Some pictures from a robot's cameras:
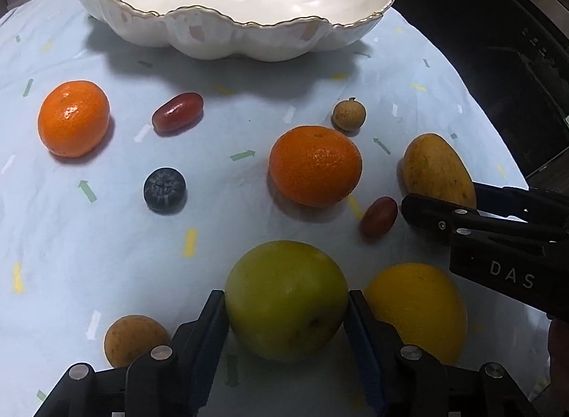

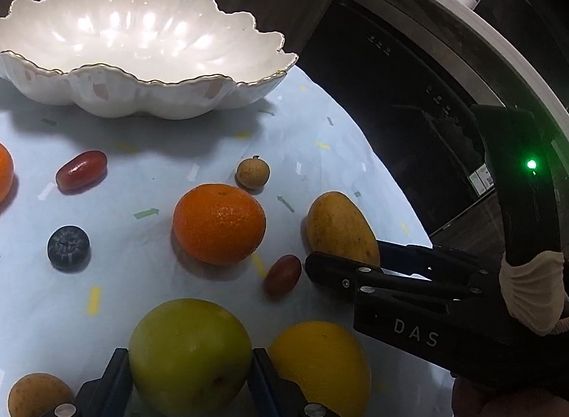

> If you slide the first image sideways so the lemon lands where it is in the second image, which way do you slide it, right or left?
Left
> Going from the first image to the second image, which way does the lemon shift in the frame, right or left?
Left
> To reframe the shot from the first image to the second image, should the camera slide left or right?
Right
